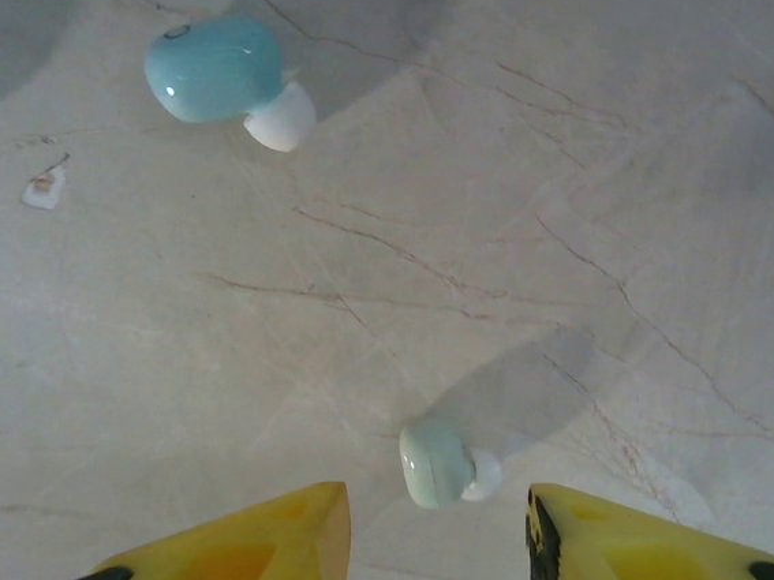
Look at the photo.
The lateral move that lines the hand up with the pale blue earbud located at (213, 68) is 3.6 centimeters to the left.
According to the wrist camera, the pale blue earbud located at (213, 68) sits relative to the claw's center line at 6.9 centimeters up.
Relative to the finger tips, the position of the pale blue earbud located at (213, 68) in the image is higher.
